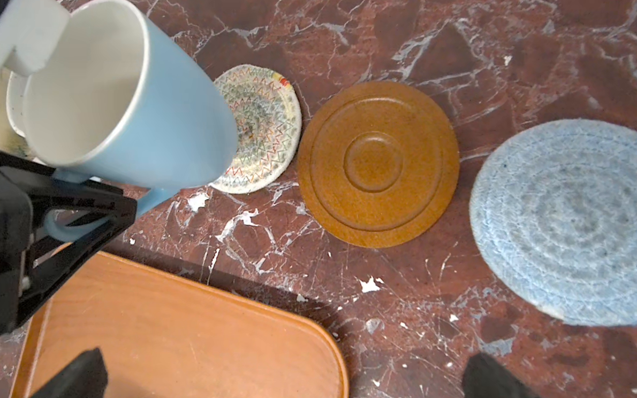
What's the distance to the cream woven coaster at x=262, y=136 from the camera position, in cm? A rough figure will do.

29

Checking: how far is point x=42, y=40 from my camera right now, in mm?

124

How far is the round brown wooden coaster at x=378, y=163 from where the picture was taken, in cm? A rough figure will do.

26

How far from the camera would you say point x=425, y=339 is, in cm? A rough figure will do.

24

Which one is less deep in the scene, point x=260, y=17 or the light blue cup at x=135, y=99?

light blue cup at x=135, y=99

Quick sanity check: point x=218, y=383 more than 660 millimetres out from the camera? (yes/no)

No.

